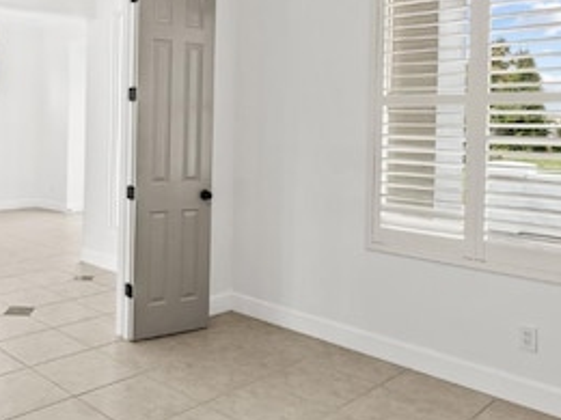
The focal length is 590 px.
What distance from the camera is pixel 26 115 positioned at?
8.70 metres

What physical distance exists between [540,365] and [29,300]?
336 centimetres

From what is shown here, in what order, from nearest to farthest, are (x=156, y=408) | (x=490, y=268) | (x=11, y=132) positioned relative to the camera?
(x=156, y=408) → (x=490, y=268) → (x=11, y=132)

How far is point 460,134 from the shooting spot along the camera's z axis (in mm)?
3651

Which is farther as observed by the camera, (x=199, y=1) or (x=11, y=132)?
(x=11, y=132)

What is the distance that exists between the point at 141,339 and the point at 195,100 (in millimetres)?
1654

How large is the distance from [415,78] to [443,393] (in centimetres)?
176

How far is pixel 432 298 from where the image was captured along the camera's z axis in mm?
3843

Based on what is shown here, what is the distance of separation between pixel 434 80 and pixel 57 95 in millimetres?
6808

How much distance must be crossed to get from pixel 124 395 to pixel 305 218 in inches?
69.1

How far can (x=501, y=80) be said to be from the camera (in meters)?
3.46

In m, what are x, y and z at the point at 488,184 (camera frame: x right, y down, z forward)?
(1.06, -0.17, 3.57)

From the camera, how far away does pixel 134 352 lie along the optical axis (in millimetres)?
3732

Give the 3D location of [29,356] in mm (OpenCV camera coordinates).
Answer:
(-1518, 894, 3453)

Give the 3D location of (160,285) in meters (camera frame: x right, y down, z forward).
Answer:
(-0.82, 0.50, 3.98)

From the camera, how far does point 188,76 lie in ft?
13.1

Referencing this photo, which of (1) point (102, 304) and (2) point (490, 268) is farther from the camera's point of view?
(1) point (102, 304)

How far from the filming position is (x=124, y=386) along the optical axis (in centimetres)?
324

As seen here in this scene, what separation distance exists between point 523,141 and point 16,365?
3016 mm

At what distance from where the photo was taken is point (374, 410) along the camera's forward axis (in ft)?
11.0

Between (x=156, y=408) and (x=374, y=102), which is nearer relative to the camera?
(x=156, y=408)

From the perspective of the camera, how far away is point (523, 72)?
341cm

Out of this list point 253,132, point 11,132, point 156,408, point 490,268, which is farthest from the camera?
point 11,132
